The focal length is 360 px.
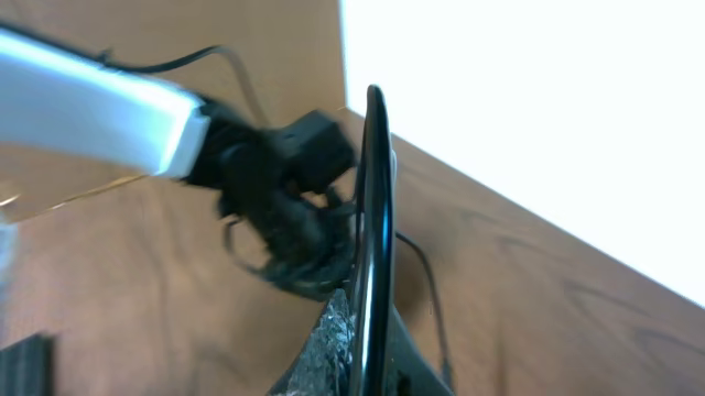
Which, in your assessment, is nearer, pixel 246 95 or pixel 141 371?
pixel 141 371

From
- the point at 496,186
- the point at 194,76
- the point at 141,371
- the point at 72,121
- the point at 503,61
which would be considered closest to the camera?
the point at 72,121

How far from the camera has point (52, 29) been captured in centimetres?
63.0

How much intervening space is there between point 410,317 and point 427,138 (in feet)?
1.388

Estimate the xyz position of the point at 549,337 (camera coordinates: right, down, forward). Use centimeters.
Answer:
(25.5, 18.0, 45.3)

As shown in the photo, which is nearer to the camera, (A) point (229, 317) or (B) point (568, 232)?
(A) point (229, 317)

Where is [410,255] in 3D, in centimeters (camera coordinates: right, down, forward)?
(9.8, 9.6, 57.7)

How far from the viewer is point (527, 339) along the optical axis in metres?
0.453

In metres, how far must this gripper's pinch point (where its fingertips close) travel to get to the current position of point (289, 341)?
0.417

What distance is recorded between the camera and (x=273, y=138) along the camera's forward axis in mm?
325

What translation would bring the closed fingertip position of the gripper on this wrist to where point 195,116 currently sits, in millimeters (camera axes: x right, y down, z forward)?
(-100, -87, 137)

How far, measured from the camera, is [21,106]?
0.580ft

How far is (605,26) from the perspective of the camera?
43.1 cm

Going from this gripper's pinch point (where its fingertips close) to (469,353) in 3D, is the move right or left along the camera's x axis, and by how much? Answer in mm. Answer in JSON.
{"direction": "right", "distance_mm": 150}

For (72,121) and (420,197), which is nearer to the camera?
(72,121)

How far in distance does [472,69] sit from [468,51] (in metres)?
0.032

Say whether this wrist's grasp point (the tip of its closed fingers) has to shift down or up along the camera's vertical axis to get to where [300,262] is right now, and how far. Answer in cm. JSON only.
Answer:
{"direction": "down", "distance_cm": 3.0}

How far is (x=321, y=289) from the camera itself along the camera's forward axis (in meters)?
0.367

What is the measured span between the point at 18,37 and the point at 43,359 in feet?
1.509

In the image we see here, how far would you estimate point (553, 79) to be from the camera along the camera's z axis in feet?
1.657

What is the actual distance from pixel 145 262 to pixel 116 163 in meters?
0.460

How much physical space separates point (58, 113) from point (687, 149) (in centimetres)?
58.2

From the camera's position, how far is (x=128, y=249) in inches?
24.85

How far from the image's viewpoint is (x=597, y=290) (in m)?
0.502

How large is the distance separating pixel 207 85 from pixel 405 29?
45.5cm

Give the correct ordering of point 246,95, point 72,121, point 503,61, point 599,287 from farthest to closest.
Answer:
1. point 246,95
2. point 503,61
3. point 599,287
4. point 72,121

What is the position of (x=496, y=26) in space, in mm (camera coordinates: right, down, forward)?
(229, -264, 553)
